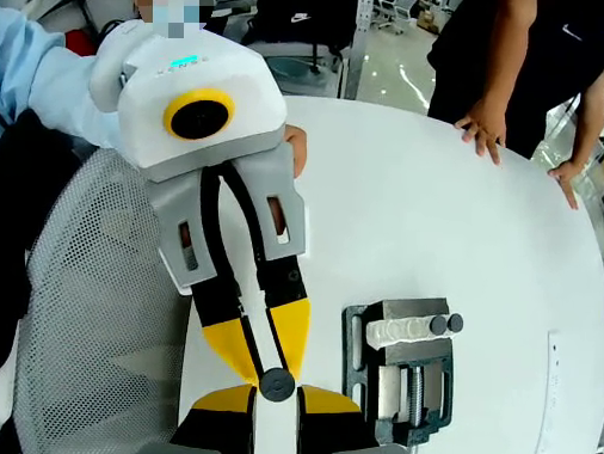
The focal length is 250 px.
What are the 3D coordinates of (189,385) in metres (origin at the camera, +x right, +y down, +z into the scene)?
(-0.117, 0.165, 0.208)

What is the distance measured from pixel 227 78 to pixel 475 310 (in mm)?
359

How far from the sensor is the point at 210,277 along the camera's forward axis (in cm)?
11.7

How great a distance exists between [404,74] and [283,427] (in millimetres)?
2720

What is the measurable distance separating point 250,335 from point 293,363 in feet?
0.092

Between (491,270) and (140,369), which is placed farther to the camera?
(491,270)

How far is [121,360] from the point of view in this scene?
0.208 m

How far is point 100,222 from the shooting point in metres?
0.197

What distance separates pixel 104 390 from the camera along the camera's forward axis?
0.174 meters

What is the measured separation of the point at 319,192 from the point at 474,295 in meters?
0.258

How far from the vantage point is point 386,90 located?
1.802 m

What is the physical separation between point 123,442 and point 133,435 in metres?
0.019

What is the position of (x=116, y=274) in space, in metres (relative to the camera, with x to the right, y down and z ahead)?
(-0.200, 0.045, 0.216)

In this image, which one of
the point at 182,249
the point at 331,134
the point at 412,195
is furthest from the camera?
the point at 331,134

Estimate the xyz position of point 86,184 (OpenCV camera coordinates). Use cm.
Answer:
(-20.4, -5.0, 17.6)

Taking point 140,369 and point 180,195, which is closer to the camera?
point 180,195

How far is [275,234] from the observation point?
127 mm

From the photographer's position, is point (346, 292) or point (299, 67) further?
point (299, 67)

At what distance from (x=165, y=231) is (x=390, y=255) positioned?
257 mm

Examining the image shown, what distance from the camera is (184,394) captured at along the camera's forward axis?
0.661ft

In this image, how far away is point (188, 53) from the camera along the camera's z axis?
0.067 metres

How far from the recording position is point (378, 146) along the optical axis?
393 mm

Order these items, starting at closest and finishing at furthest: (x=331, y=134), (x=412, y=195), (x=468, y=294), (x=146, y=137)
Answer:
(x=146, y=137) < (x=468, y=294) < (x=412, y=195) < (x=331, y=134)
